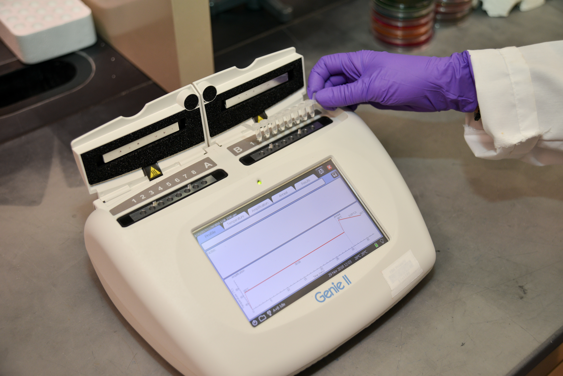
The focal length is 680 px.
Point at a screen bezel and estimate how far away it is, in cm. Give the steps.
Location: (320, 277)
Endpoints: (214, 269), (373, 215)
Size in the image = √((373 − 214)² + (269 − 215)²) = 168 px
Real size ≈ 15.9 cm
Depth = focal length × real size / size in the image = 680 × 15.9 / 168 = 64.4 cm
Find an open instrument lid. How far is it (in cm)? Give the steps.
Location: (139, 141)
Endpoints: (81, 173), (200, 107)
Size in the image = √((200 − 81)² + (173 − 107)²) = 136 px
Real size ≈ 13.1 cm
Depth = focal length × real size / size in the image = 680 × 13.1 / 136 = 65.5 cm
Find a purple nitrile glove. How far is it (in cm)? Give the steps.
Location: (394, 81)
Endpoints: (310, 78), (474, 84)
Size in the image = √((474 − 310)² + (84 − 78)²) = 164 px
Real size ≈ 17.7 cm
Depth = focal length × real size / size in the image = 680 × 17.7 / 164 = 73.4 cm
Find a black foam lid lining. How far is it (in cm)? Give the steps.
Location: (146, 151)
Endpoints: (85, 172), (202, 124)
Size in the image = √((202 − 85)² + (172 − 124)²) = 126 px
Real size ≈ 12.3 cm
Depth = focal length × real size / size in the image = 680 × 12.3 / 126 = 66.4 cm
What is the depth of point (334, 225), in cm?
66.3
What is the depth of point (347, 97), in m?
0.716
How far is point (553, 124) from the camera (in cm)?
70.3
